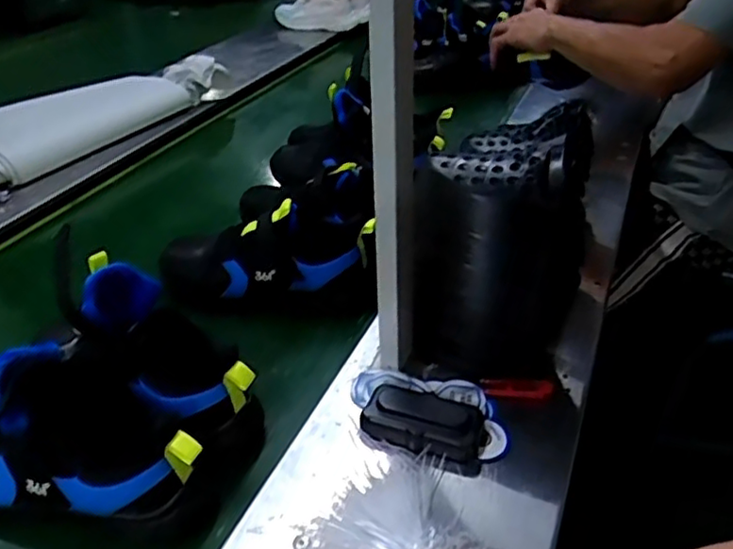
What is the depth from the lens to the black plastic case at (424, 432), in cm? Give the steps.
Edges: (364, 406), (484, 446)
Physical size across the view ≈ 11.6 cm
Apparent size = √((484 - 364)² + (446 - 406)²) = 126 px
Focal length ≈ 640 px
Distance = focal length × physical size / apparent size = 640 × 11.6 / 126 = 58.9 cm
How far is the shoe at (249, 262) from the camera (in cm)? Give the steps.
Edges: (159, 256), (375, 259)
Physical size across the view ≈ 26.7 cm
Apparent size = √((375 - 159)² + (259 - 256)²) = 216 px
Distance = focal length × physical size / apparent size = 640 × 26.7 / 216 = 79.1 cm
